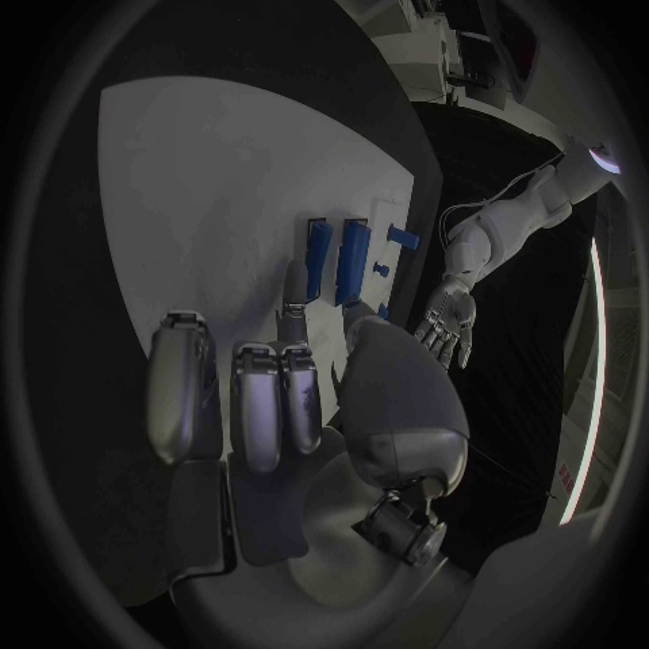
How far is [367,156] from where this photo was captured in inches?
6.28

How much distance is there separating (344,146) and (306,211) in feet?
0.215

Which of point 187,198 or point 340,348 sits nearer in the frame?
point 187,198

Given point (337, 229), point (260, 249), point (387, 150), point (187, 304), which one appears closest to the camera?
point (187, 304)

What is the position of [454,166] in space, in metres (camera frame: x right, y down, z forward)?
(0.831, -0.778, 0.780)

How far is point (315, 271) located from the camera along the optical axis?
140 millimetres

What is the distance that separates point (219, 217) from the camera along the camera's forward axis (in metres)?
0.086

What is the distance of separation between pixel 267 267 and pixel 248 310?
0.028 metres

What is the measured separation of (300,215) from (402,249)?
11.30 inches

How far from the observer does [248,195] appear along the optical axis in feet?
0.306

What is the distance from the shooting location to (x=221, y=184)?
0.079m

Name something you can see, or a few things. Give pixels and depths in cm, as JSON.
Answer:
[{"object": "block", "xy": [356, 258], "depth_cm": 15.4}, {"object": "bar", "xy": [319, 258], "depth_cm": 13.5}]

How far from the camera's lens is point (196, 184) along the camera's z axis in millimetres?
69

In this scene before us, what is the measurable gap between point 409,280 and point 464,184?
876mm

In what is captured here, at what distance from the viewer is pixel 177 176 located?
6.1cm

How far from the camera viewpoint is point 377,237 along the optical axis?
0.224 m

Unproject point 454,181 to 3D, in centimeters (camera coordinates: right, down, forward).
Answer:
(82.3, -69.8, 80.3)

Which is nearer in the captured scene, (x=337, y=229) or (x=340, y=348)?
(x=337, y=229)
